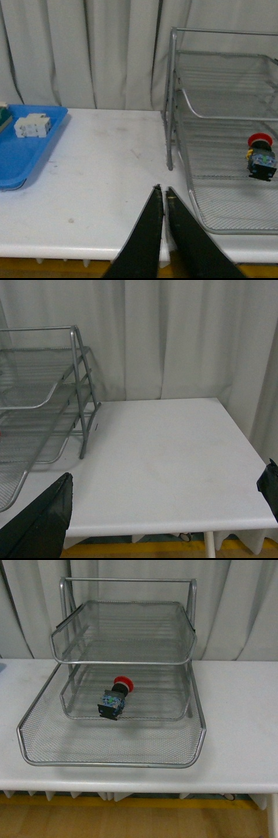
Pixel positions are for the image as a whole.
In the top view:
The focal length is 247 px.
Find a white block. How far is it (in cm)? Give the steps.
Pixel: (32, 125)
Edges: (14, 125), (50, 125)
Apparent size = 50 - 14 = 36 px
Real size ≈ 8.4 cm
Depth = focal length · real size / apparent size = 247 · 8.4 / 36 = 57.6 cm
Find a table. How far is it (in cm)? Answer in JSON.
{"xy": [106, 187], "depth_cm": 46.7}
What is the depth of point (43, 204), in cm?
42.2
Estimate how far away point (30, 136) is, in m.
0.599
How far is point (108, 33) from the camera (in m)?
0.614
